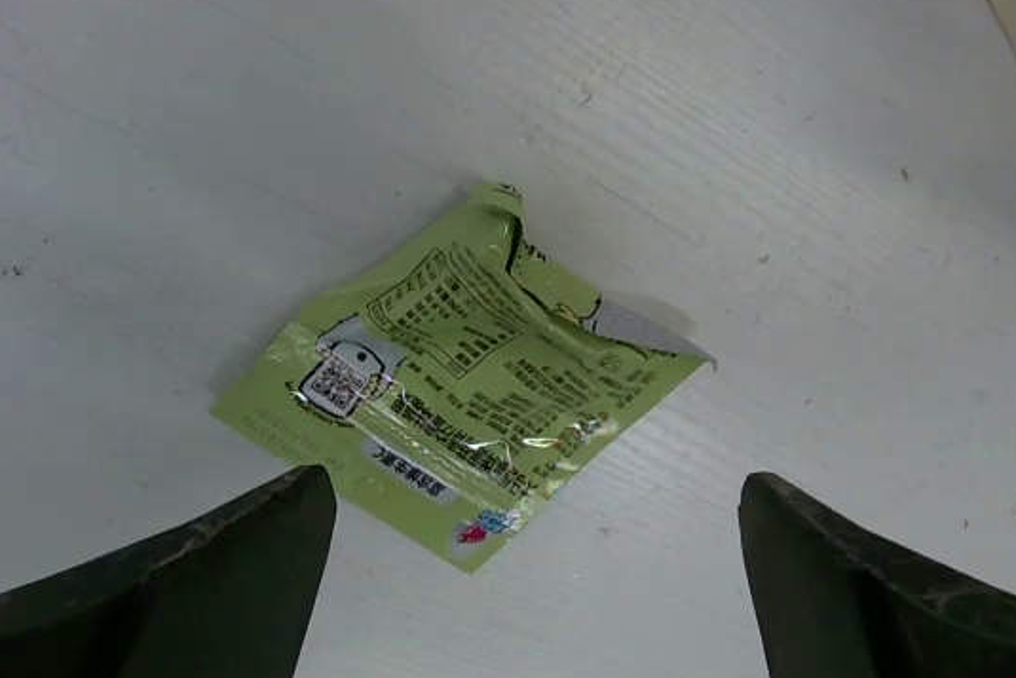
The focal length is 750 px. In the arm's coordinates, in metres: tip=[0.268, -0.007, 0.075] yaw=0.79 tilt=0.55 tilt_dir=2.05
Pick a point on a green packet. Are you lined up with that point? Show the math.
Green packet: at (456, 378)
Where the gripper would land: (504, 395)
Offset right in the image ≈ -0.013 m
Offset up in the image ≈ 0.005 m
Image right, in the arm's axes = (cos(yaw), sin(yaw)) = (cos(0.79), sin(0.79)) = (0.704, 0.710)
Image up, in the arm's axes = (-sin(yaw), cos(yaw)) = (-0.710, 0.704)
Move = offset right × image right + offset up × image up = -0.013 × (0.704, 0.710) + 0.005 × (-0.710, 0.704) = (-0.013, -0.006) m
New position = tip + move = (0.268, -0.007) + (-0.013, -0.006) = (0.255, -0.013) m
Distance to move = √((-0.013)² + (-0.006)²) = 0.014 m
Lined up (within 0.02 m)? 0.014 < 0.02, so yes
